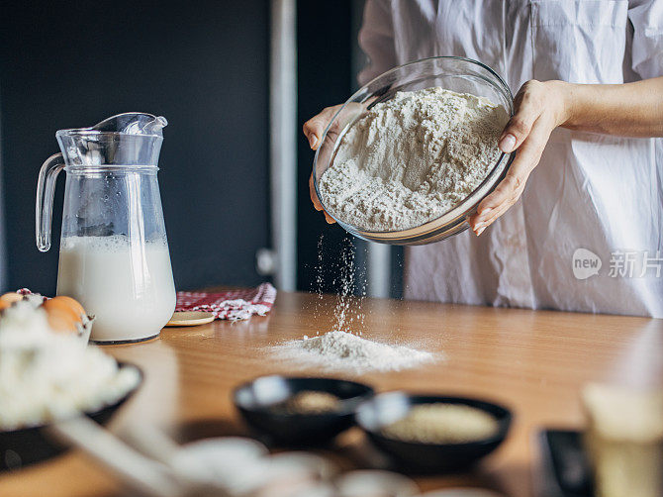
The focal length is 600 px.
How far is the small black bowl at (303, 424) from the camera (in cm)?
35.8
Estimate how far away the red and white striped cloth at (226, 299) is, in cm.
98.6
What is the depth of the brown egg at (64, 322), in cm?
56.2
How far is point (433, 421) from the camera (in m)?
0.347
